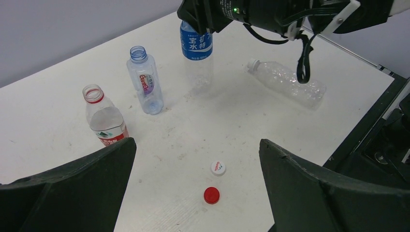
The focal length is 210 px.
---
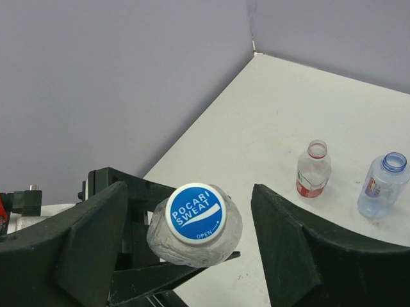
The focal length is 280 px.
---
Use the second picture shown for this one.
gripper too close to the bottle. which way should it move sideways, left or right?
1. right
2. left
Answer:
2
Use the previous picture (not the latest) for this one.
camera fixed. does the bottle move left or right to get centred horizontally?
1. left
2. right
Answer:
2
